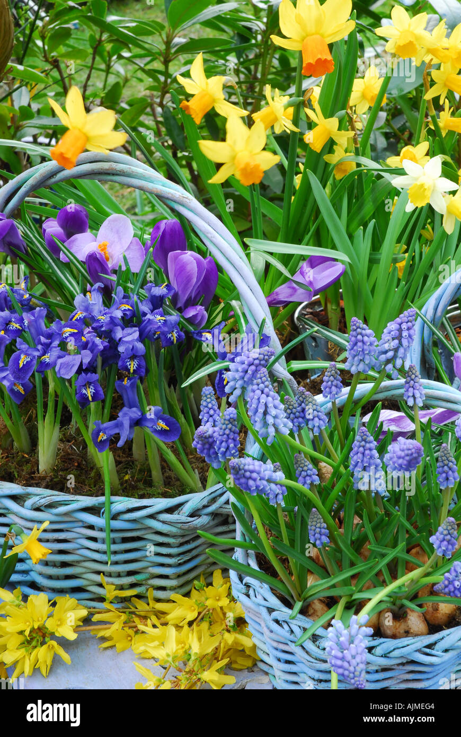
So how long's the muscari flower bead at pixel (266, 408)? It's 52 mm long.
From the camera, how far is the yellow daffodil at pixel (84, 130)? About 751 mm.
Am I right that the muscari flower bead at pixel (266, 408) is wider than 60 mm? No
Edge to edge, how wide is the yellow daffodil at pixel (84, 130)? Probably around 61 mm.
Check whether the width of the white daffodil at pixel (425, 184) is under 70 mm. Yes
Which is farther away in this picture, the daffodil stem at pixel (292, 150) or the white daffodil at pixel (425, 184)? I think the daffodil stem.
